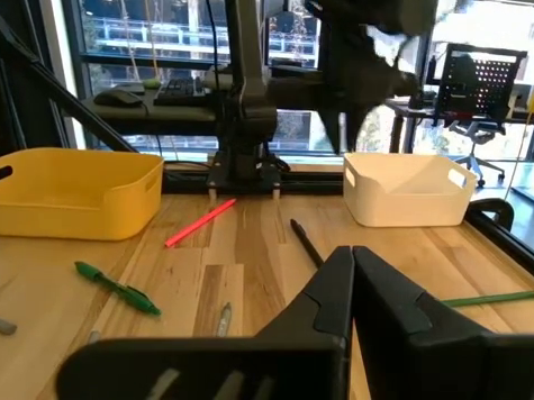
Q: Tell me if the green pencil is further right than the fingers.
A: Yes
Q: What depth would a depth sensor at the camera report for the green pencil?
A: It's roughly 0.404 metres from the lens.
